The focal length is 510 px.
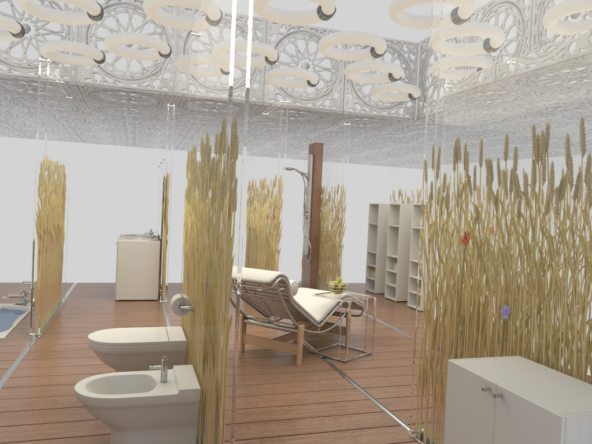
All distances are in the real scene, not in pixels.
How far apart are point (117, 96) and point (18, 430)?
5.38 metres

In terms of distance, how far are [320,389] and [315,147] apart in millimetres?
5064

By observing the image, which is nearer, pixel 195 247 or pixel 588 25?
pixel 588 25

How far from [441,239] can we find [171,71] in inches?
208

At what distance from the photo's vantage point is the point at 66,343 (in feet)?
15.3

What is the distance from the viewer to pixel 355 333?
5.57m

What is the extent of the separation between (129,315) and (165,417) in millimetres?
3540

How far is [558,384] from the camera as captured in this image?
1.84 m

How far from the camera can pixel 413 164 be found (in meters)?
7.98

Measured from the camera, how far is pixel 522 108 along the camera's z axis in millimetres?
2254

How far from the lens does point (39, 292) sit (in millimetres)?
4795

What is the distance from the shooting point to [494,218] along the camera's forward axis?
2405 mm

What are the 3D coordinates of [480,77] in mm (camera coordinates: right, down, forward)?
(914, -714, 2537)

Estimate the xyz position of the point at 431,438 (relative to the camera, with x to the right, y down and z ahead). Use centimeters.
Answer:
(75, 120, 283)

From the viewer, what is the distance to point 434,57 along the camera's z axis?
294cm

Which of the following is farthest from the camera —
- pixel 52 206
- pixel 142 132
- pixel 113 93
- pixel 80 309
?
pixel 142 132

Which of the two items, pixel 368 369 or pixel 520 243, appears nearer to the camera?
pixel 520 243

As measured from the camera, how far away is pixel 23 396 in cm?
338

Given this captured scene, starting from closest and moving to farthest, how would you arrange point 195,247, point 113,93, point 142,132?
point 195,247, point 113,93, point 142,132

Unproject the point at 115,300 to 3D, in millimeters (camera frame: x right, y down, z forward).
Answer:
(-2385, 1042, 6767)

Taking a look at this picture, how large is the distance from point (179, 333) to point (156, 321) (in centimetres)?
238

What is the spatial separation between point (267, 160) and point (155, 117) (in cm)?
317
